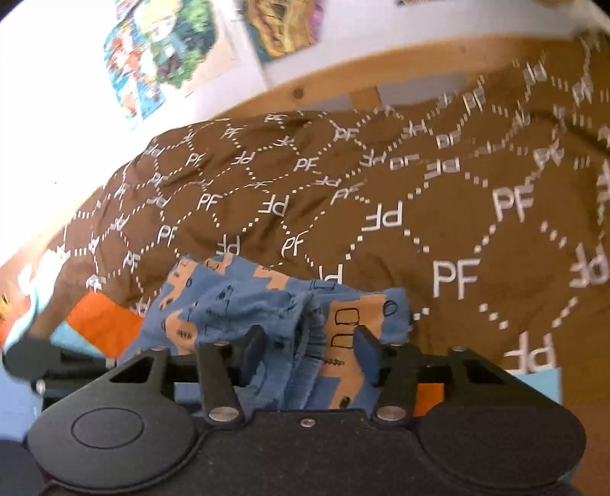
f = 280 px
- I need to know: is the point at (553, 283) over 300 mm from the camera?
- no
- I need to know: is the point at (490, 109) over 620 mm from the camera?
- no
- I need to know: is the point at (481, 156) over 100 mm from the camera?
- yes
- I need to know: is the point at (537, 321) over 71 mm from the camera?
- yes
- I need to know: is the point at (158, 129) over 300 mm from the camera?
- yes
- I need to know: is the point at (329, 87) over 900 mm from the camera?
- no
